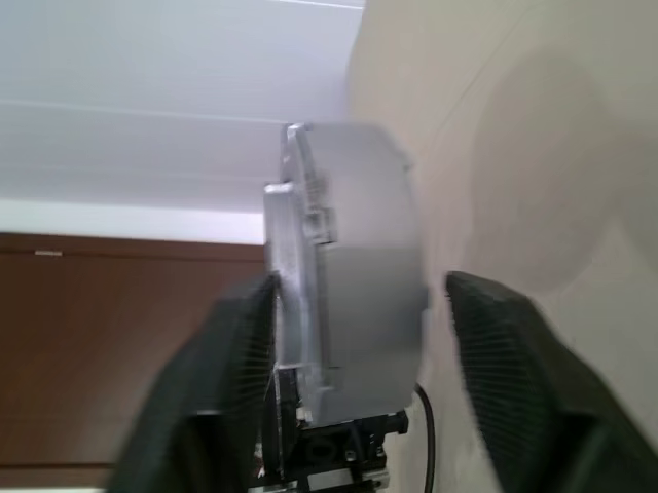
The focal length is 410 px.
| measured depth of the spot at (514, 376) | 6.9 centimetres |
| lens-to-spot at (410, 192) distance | 10.4 centimetres |
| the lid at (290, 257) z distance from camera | 10.6 centimetres |
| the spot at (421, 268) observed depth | 9.6 centimetres |
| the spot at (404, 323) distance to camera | 9.6 centimetres |
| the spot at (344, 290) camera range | 9.1 centimetres |
